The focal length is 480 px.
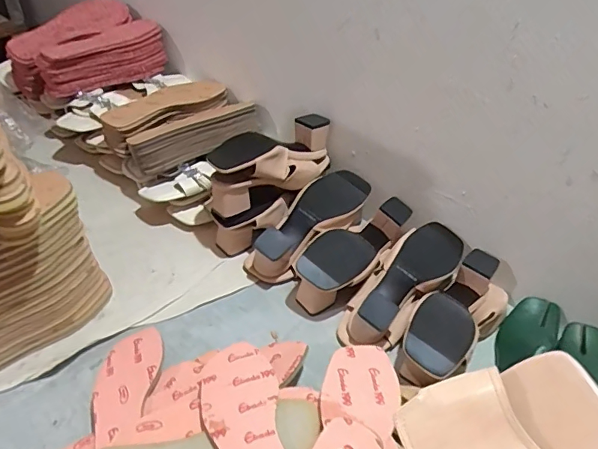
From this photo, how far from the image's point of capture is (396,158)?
80.0 cm

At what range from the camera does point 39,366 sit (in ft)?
2.10

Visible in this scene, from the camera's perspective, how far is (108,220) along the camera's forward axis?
0.88 m

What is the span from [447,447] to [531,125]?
46.3cm

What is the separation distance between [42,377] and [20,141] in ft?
1.25

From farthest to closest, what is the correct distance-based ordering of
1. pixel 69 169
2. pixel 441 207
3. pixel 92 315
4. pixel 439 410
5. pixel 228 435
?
1. pixel 69 169
2. pixel 441 207
3. pixel 92 315
4. pixel 228 435
5. pixel 439 410

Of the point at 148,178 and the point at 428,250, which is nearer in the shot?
the point at 428,250

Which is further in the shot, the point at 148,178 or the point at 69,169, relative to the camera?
the point at 69,169

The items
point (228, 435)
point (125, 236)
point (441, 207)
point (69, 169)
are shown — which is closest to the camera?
point (228, 435)

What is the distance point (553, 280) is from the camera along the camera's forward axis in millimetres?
715

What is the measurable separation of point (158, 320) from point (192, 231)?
0.19m

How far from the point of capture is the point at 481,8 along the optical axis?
58.7cm

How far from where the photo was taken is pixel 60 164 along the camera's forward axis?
0.95 m

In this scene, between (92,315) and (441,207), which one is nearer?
(92,315)

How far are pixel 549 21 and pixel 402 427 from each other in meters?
0.48

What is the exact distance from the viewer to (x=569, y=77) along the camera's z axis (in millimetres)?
562

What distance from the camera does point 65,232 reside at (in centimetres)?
61.3

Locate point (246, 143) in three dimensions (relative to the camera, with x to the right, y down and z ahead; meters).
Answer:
(-0.083, -0.127, 0.753)

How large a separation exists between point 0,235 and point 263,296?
367 mm

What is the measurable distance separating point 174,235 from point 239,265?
14.3 centimetres

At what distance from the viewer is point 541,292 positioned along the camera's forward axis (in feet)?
2.41

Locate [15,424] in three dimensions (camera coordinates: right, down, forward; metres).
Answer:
(-0.347, 0.245, 0.593)

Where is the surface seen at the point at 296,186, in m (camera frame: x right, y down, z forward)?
(-0.004, -0.063, 0.789)
